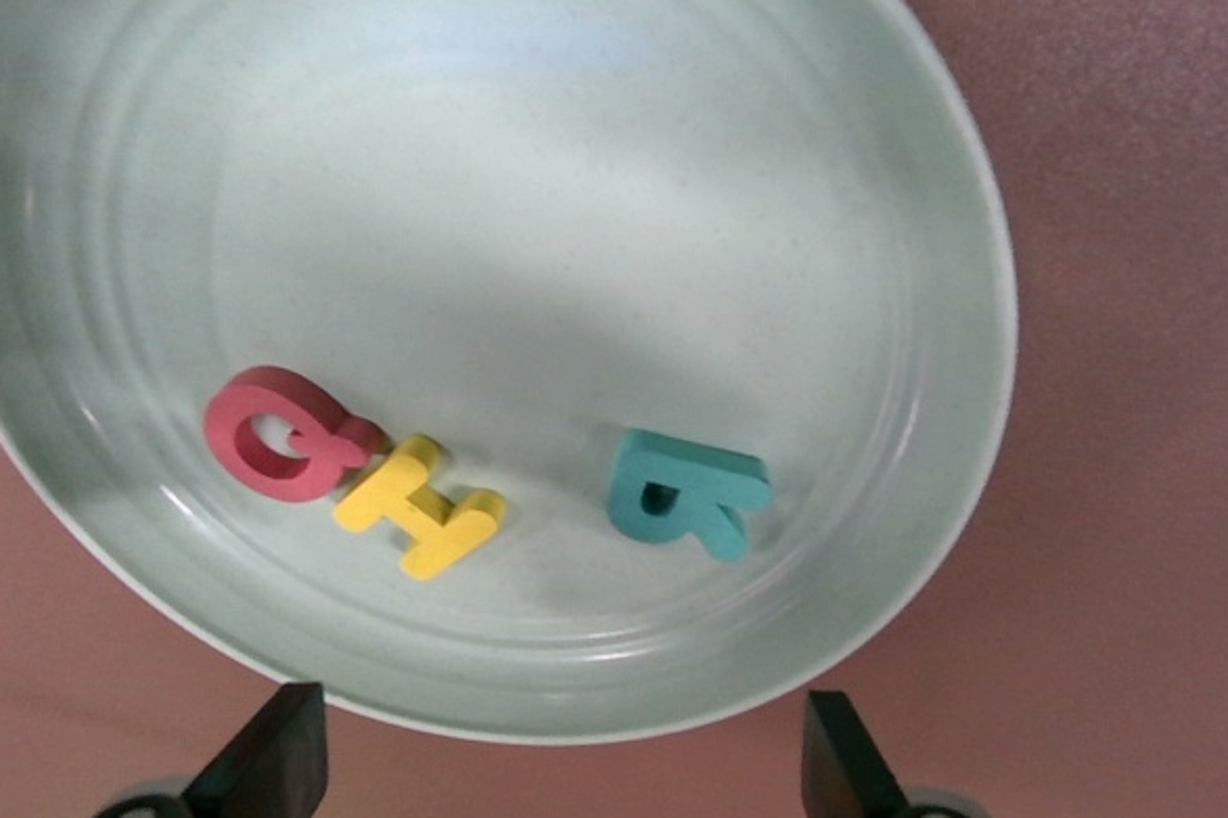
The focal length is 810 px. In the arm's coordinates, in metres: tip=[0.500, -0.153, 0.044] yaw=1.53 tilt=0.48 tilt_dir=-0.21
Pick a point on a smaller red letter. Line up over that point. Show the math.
Smaller red letter: pixel (333, 444)
Where the gripper would land: (590, 575)
Offset right in the picture ≈ -0.055 m
Offset up in the picture ≈ 0.042 m
Picture right, in the arm's axes = (cos(yaw), sin(yaw)) = (cos(1.53), sin(1.53)) = (0.041, 0.999)
Picture up, in the arm's axes = (-sin(yaw), cos(yaw)) = (-0.999, 0.041)
Move = offset right × picture right + offset up × picture up = -0.055 × (0.041, 0.999) + 0.042 × (-0.999, 0.041) = (-0.044, -0.053) m
Goal = tip + move = (0.500, -0.153) + (-0.044, -0.053) = (0.456, -0.206) m
Distance to move = √((-0.044)² + (-0.053)²) = 0.069 m
Lined up already (within 0.02 m)? 0.069 ≥ 0.02, so no
